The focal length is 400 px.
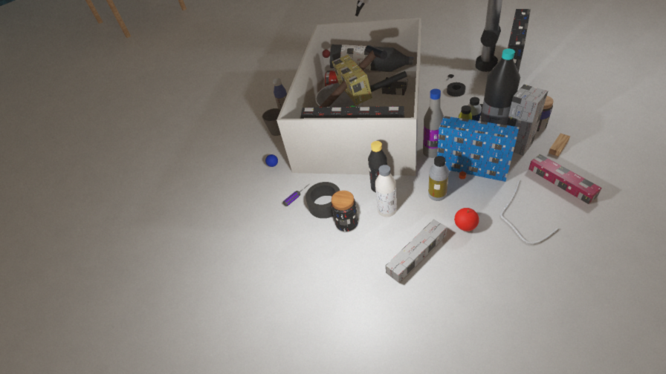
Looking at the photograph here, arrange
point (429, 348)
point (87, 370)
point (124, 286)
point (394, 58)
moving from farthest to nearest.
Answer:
point (394, 58)
point (124, 286)
point (87, 370)
point (429, 348)

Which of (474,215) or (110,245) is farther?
(110,245)

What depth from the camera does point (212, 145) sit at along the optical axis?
1499 millimetres

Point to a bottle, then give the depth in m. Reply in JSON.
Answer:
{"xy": [500, 90], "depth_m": 1.138}

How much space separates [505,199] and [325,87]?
737 mm

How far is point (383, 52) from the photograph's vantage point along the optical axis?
1.314 m

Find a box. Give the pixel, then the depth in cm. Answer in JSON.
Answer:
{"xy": [352, 79], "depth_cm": 130.9}

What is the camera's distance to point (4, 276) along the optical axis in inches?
47.45

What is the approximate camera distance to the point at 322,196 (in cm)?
125.0

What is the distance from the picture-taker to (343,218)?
3.594 feet

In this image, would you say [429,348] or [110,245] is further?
[110,245]

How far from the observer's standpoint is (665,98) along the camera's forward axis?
1339 millimetres

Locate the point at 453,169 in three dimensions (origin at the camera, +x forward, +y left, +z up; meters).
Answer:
(1.239, -0.371, 0.054)

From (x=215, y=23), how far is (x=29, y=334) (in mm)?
1770

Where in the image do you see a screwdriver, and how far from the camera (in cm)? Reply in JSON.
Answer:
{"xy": [292, 197], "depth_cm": 123.8}

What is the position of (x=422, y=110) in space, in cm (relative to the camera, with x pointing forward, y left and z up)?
(147.2, -32.6, 28.0)

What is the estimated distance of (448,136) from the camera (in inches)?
45.59

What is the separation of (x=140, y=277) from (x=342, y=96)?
919 millimetres

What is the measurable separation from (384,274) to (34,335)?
0.925 m

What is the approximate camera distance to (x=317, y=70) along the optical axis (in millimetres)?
1581
